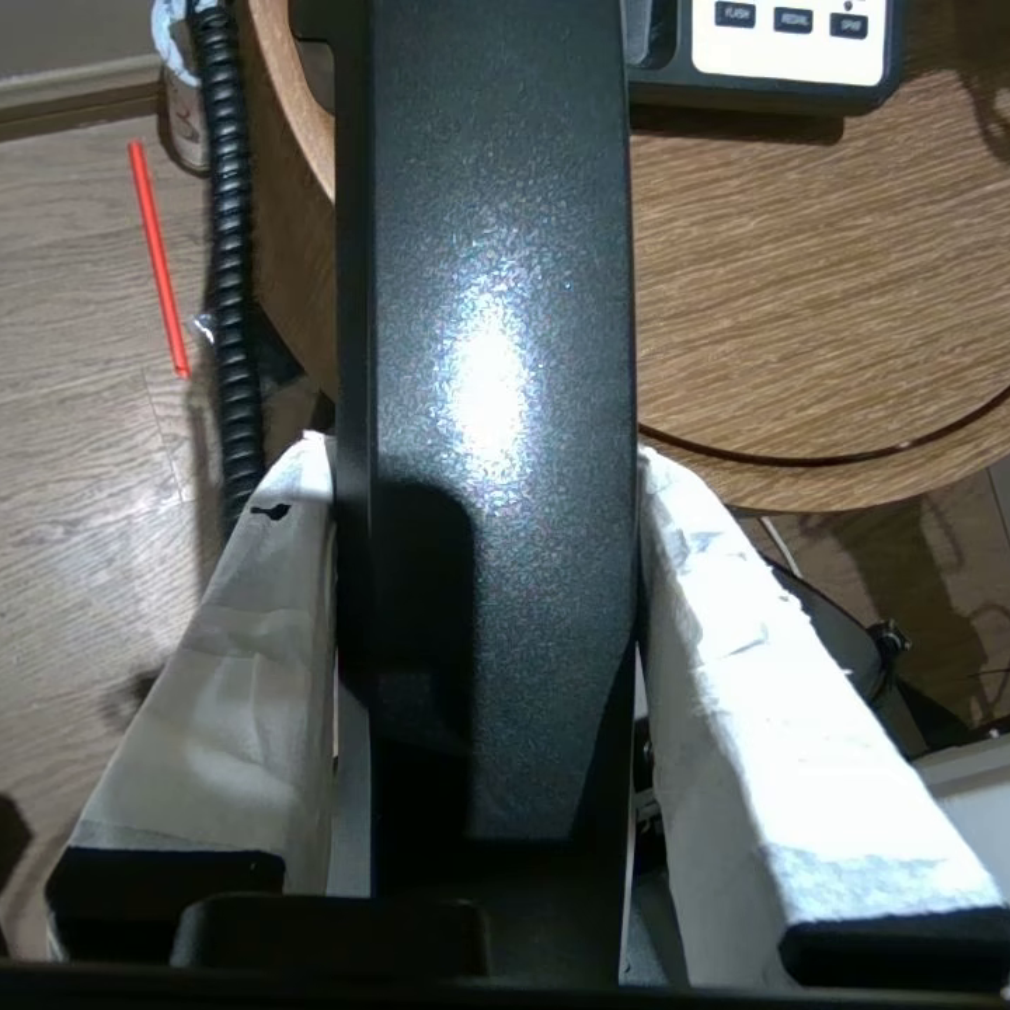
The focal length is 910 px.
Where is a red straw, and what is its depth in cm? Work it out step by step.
Location: (142, 173)
Edge pixels: (134, 140), (183, 378)
Span in pixels = sqrt((183 - 134)**2 + (378 - 140)**2) = 243 px
Physical span ~ 23.6 cm
Distance = focal length * physical span / span in pixels = 910 * 23.6 / 243 = 88.4 cm
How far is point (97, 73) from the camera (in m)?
0.800
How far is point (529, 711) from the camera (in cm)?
9.1
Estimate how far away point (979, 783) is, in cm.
30.2
